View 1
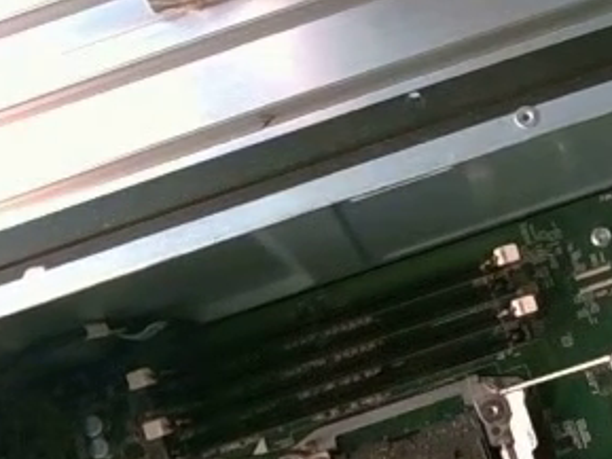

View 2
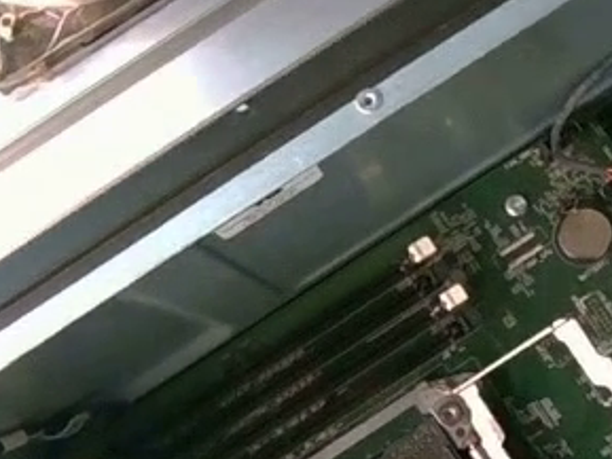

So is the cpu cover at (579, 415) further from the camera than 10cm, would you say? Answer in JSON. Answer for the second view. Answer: {"answer": true}
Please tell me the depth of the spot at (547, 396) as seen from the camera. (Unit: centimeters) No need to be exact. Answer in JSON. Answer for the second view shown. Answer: {"answer_cm": 30}
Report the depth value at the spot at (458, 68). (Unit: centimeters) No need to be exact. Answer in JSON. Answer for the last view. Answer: {"answer_cm": 17}
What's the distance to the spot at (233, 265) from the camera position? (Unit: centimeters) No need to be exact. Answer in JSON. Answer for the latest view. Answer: {"answer_cm": 24}
